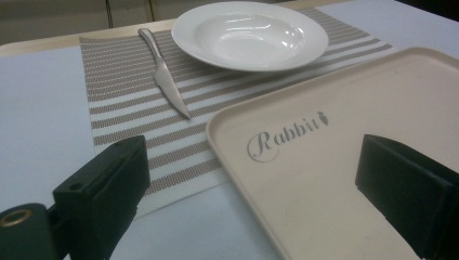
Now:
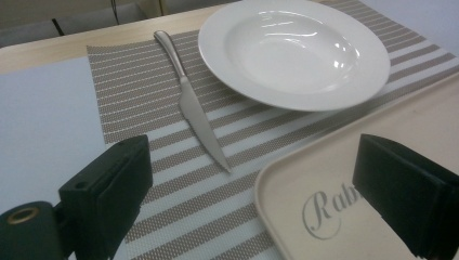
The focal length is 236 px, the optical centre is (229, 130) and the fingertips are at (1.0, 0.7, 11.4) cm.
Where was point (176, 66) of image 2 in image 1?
[154, 51]
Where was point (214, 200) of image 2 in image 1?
[175, 138]
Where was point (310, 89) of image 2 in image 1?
[263, 64]
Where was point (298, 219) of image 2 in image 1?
[243, 149]
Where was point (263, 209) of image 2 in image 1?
[214, 143]
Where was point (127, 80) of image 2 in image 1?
[112, 62]
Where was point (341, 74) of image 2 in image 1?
[290, 51]
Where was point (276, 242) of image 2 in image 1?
[225, 166]
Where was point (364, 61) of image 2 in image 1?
[307, 38]
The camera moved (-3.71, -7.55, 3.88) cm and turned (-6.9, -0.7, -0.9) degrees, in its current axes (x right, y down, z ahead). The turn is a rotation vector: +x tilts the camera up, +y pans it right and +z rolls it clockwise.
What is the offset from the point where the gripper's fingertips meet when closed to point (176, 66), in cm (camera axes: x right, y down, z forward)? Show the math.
In image 1: (154, 51)
Lens distortion: small
Corrected for the turn = (154, 51) rotated by (6.9, 0.7, 0.9) degrees = (155, 17)
Shift in y = 17 - 66 = -49 px
Pixels from centre = 17 - 130 = -113 px
Depth = (focal length * move down - pixels from centre * move ahead) / shift = (236 * (-7.55) - (-113) * 3.88) / (-49) = (-1781.8 - (-438.44)) / (-49) = -1343.36 / (-49) = 27.4 cm
Right of the camera = (x - centre x) * depth / focal length = (176 - 229) * 27.4 / 236 = -6.2 cm
Down from the camera = (y - centre y) * depth / focal length = (66 - 130) * 27.4 / 236 = -7.4 cm
Offset = (right, down, depth) - fingertips = (-6.2, -7.4, 27.4) - (1.0, 0.7, 11.4) = (-7.2, -8.1, 16.0) cm
If I closed now, would that point be between the fingertips? no
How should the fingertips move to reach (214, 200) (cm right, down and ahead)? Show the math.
In image 1: (175, 138)
Lens distortion: small
Corrected for the turn = (175, 138) rotated by (6.9, 0.7, 0.9) degrees = (178, 109)
Shift in y = 109 - 200 = -91 px
Pixels from centre = 109 - 130 = -21 px
Depth = (focal length * move down - pixels from centre * move ahead) / shift = (236 * (-7.55) - (-21) * 3.88) / (-91) = (-1781.8 - (-81.48)) / (-91) = -1700.32 / (-91) = 18.7 cm
Right of the camera = (x - centre x) * depth / focal length = (214 - 229) * 18.7 / 236 = -1.2 cm
Down from the camera = (y - centre y) * depth / focal length = (200 - 130) * 18.7 / 236 = 5.5 cm
Offset = (right, down, depth) - fingertips = (-1.2, 5.5, 18.7) - (1.0, 0.7, 11.4) = (-2.2, 4.8, 7.3) cm
If I closed now, would that point be between the fingertips? no
